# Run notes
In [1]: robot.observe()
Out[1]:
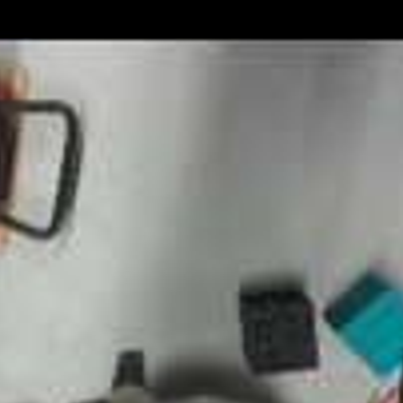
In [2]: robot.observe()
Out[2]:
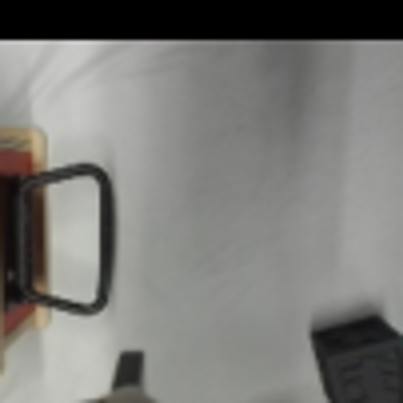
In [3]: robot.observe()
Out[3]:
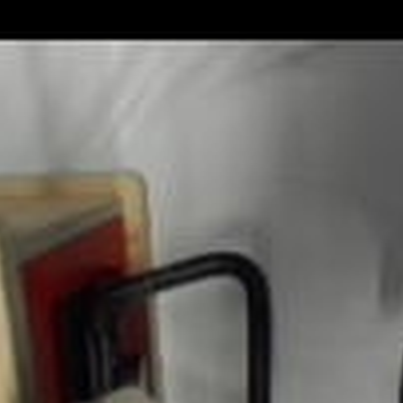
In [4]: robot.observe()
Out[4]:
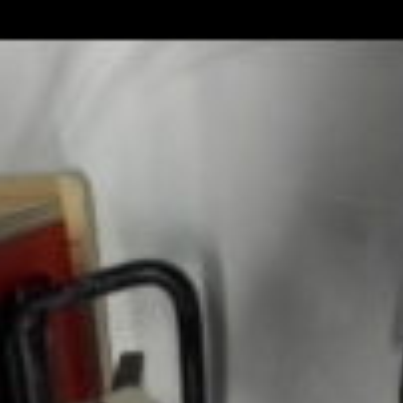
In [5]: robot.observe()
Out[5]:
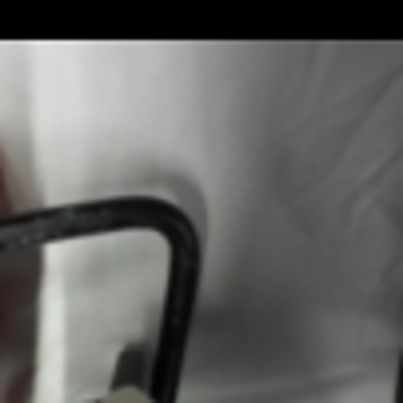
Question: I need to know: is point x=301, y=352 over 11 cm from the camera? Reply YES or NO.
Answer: YES

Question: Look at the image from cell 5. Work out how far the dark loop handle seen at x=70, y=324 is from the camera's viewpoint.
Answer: It's 14.5 cm away.

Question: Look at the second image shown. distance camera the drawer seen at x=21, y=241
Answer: Its depth is about 31.4 cm.

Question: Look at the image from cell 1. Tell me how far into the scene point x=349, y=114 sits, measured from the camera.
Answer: Approximately 42.3 cm.

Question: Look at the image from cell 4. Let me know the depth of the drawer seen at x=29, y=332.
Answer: Estimated at 14.5 cm.

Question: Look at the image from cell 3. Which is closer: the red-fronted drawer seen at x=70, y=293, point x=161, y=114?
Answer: The red-fronted drawer seen at x=70, y=293 is closer.

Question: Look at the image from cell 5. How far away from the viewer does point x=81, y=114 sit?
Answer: About 13.8 cm.

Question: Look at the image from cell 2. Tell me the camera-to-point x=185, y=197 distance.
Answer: 37.4 cm from the camera.

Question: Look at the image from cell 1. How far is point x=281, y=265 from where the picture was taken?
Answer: Estimated at 42.5 cm.

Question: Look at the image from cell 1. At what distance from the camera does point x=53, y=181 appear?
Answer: Somewhere near 41.9 cm.

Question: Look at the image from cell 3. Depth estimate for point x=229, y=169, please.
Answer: 19.9 cm.

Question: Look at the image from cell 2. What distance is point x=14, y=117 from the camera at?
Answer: Around 37.0 cm.

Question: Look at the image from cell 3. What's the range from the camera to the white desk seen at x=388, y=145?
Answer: Somewhere near 18.6 cm.

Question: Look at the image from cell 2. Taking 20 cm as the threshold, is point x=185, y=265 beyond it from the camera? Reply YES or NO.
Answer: YES

